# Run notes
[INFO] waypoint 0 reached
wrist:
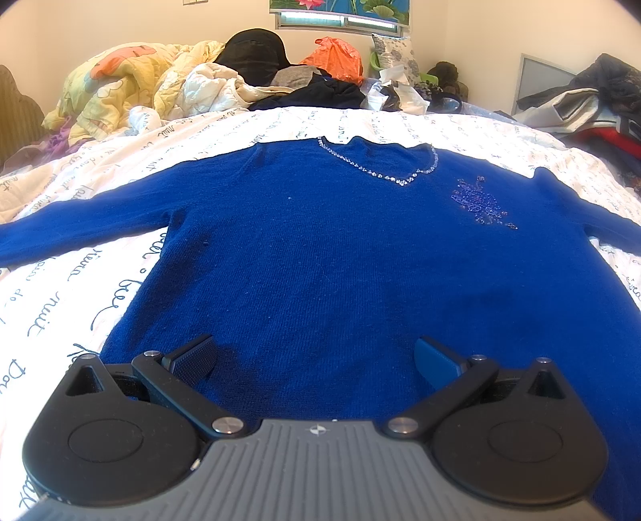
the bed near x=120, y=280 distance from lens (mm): 185
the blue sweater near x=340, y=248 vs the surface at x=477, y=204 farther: surface at x=477, y=204
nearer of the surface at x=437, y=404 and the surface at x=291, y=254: surface at x=437, y=404
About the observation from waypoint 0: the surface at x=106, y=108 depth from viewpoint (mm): 566
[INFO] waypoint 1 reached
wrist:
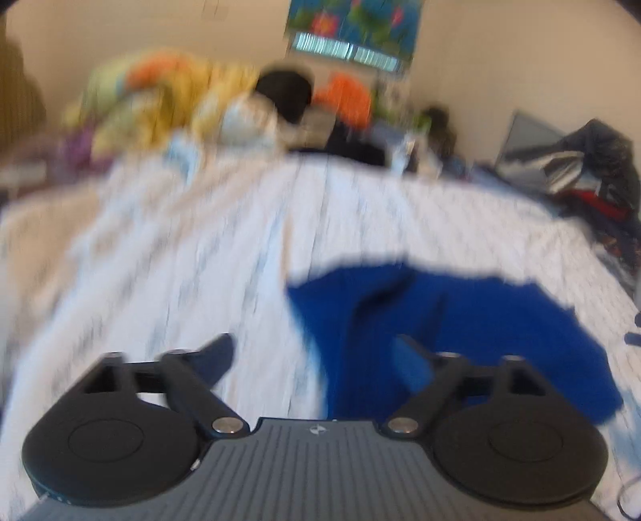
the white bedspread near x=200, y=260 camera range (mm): 338
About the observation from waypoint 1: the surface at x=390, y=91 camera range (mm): 2155
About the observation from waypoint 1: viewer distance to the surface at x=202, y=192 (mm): 461
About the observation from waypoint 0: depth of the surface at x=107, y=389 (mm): 65
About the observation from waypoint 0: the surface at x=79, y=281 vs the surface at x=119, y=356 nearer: surface at x=119, y=356
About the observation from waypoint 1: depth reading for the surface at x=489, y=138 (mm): 2232
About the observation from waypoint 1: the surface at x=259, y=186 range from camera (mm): 538
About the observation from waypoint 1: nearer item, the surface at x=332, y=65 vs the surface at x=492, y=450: surface at x=492, y=450
